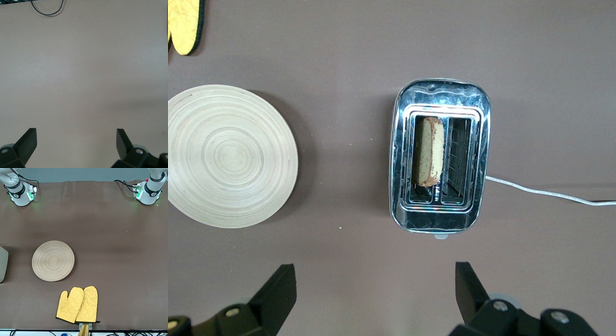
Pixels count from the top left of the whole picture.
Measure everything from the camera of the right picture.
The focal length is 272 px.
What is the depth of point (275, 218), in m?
0.62
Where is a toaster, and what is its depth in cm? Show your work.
Position in the image: (441, 216)
Endpoints: (431, 233), (445, 78)
Span in pixels = sqrt((445 - 431)^2 + (233 - 78)^2) = 156 px
Real span: about 24.8 cm
Depth = focal length * real span / span in pixels = 272 * 24.8 / 156 = 43.2 cm
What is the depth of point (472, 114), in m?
0.42
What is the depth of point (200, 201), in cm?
58.7
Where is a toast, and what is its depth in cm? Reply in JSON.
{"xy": [429, 150], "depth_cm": 39.6}
